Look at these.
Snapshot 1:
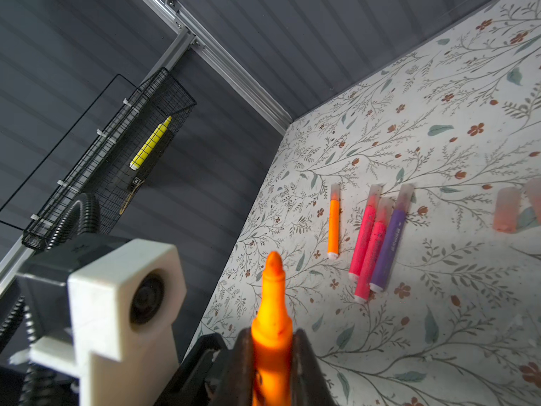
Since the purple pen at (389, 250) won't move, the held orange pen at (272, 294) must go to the right in the image to meet it.
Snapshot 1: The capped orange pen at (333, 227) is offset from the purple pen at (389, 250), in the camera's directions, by 44 millimetres left, 17 millimetres up and 89 millimetres forward.
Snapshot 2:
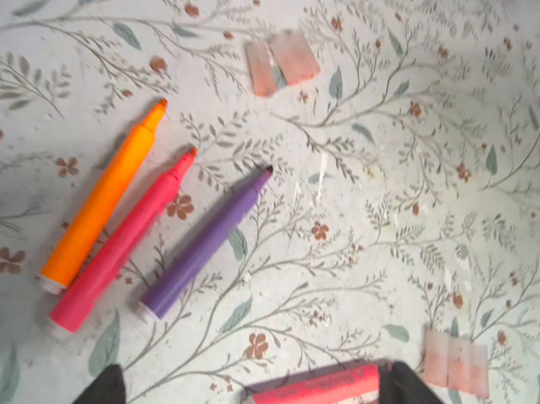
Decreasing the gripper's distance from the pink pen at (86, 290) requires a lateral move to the left.
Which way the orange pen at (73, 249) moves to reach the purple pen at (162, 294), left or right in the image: right.
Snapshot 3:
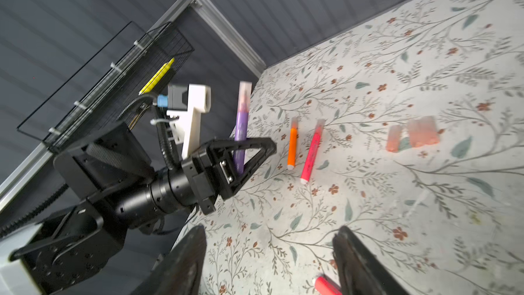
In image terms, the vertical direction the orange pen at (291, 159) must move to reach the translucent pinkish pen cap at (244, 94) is up.
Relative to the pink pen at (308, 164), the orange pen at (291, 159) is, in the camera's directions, 29 millimetres left, 4 millimetres up and 42 millimetres forward.
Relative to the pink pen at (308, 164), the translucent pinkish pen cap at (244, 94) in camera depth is closer.
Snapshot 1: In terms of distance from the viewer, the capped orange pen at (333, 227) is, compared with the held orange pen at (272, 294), farther.
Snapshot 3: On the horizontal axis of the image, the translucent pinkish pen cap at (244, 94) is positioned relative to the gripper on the left.
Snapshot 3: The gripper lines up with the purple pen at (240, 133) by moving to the left.
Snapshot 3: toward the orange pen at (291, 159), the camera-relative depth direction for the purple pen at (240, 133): farther
